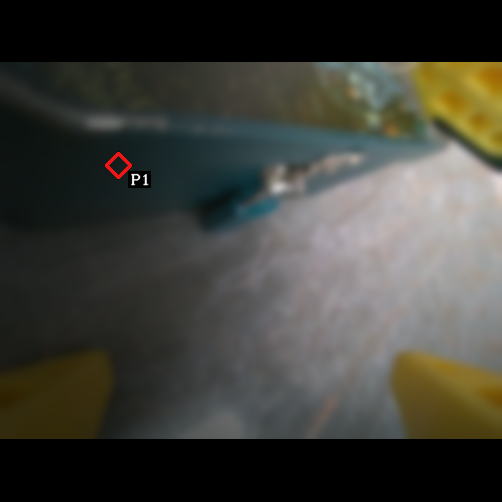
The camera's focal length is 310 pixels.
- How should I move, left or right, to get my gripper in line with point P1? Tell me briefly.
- Relative to my fingers, point P1 is on my left.
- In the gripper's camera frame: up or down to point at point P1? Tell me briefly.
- Per the wrist feed, pointing the jaws at point P1 needs a move up.
